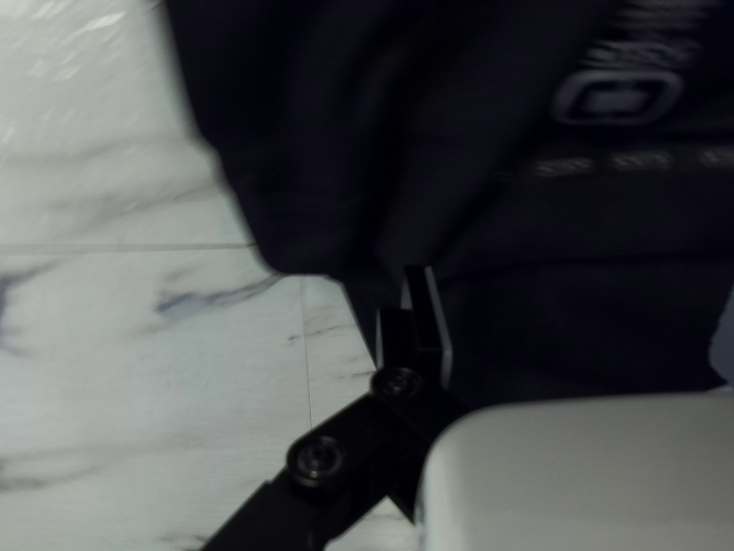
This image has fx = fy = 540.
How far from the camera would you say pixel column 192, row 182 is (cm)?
The camera is 22.0 cm from pixel column 192, row 182.

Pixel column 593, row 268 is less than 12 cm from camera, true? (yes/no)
No.

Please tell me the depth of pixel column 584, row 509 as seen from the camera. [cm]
Its depth is about 6.5 cm.

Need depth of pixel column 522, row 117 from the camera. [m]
Maybe 0.180 m.

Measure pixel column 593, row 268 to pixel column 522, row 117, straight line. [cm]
That's roughly 7.7 cm.

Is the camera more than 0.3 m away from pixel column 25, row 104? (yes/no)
No.

